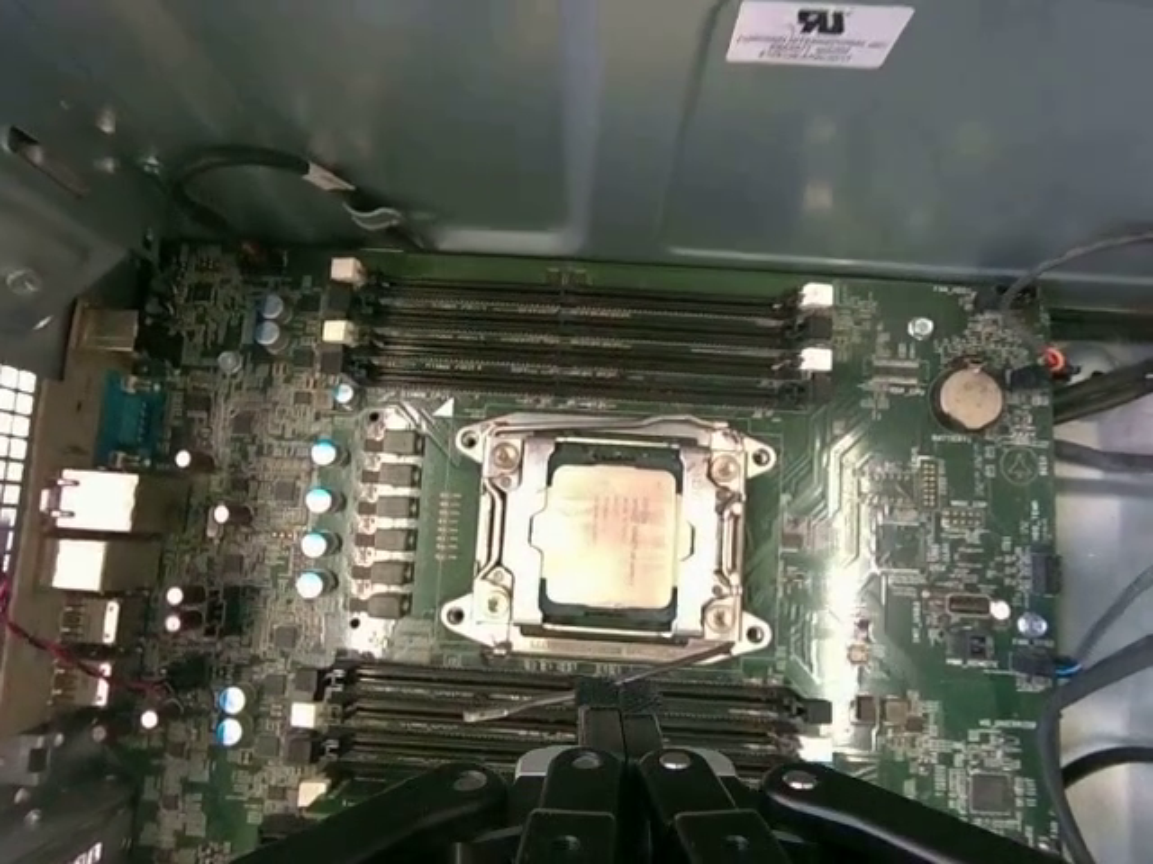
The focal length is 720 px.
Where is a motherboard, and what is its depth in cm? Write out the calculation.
Pixel: (487, 485)
Opposite edges: (159, 555), (1052, 538)
Size in pixels = sqrt((1052 - 159)^2 + (555 - 538)^2) = 893 px
Actual size ≈ 29.1 cm
Depth = focal length * actual size / size in pixels = 720 * 29.1 / 893 = 23.5 cm
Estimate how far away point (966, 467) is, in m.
0.23
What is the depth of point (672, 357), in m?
0.23
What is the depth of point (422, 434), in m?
0.23
